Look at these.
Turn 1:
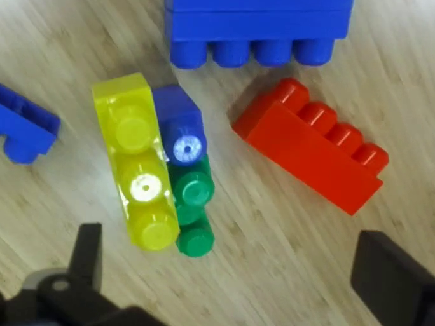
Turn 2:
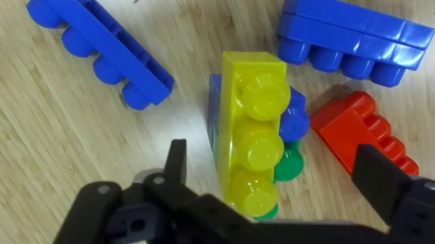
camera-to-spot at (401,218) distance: 9.1 cm.
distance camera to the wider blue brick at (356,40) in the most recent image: 25.5 cm.
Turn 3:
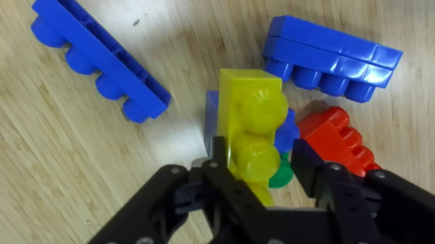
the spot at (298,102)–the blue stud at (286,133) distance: 11.1 cm.
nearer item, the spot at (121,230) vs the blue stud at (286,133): The spot at (121,230).
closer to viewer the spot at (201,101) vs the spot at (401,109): The spot at (201,101).
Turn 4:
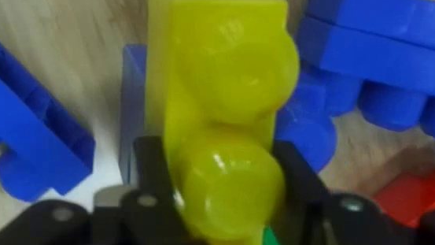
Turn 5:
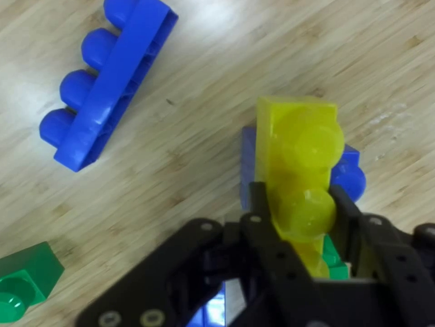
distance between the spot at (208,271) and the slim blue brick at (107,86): 14.6 cm.
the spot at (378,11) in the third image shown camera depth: 25.4 cm.
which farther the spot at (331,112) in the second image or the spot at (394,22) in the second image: The spot at (331,112) in the second image.
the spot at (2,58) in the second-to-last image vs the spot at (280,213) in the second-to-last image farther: The spot at (2,58) in the second-to-last image.
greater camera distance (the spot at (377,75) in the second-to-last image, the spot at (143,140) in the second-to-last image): The spot at (377,75) in the second-to-last image.
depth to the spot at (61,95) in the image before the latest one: 25.6 cm.
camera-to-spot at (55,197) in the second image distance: 30.9 cm.
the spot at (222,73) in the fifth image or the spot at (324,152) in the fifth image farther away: The spot at (222,73) in the fifth image.
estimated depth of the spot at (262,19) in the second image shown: 27.2 cm.
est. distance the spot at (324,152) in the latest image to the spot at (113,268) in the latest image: 22.5 cm.
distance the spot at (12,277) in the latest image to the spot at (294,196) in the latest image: 21.7 cm.
